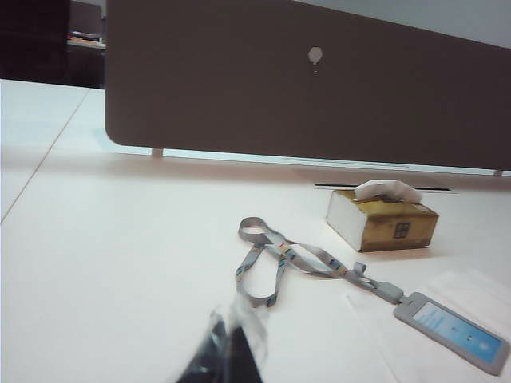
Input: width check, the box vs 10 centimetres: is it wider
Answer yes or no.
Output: No.
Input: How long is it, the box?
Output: I make the box about 16.8 centimetres.
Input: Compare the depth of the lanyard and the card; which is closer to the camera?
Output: The card is in front.
